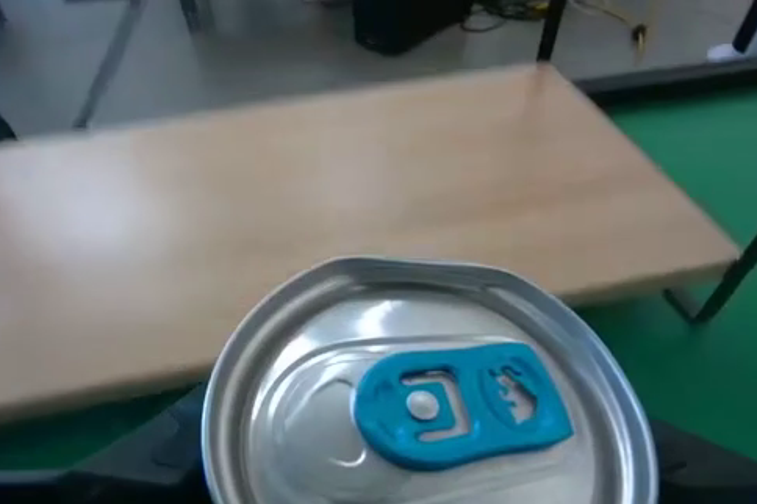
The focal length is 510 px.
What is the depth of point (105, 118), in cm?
210.1
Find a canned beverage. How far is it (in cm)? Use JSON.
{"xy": [424, 429], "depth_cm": 6.7}
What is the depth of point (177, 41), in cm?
257.3
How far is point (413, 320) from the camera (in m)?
0.078
